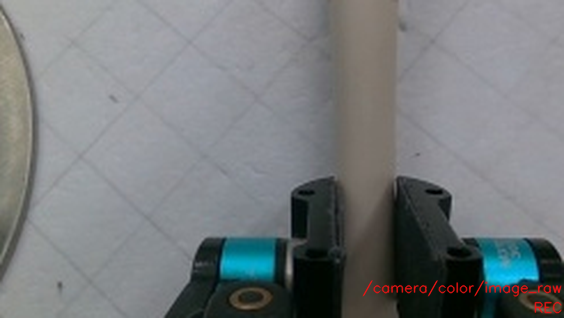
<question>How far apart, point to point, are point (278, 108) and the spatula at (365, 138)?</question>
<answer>36 mm.</answer>
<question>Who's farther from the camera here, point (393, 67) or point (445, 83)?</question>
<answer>Point (445, 83).</answer>
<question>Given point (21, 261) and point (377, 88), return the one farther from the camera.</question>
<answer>Point (21, 261).</answer>
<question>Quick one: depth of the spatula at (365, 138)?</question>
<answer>95 mm.</answer>
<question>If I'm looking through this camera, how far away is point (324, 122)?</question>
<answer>123 mm.</answer>
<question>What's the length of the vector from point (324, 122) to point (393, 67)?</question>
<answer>28 mm.</answer>
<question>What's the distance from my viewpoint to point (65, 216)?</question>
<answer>124 mm.</answer>
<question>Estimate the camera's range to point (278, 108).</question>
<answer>125 mm.</answer>
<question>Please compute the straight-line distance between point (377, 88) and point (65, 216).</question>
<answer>81 mm.</answer>
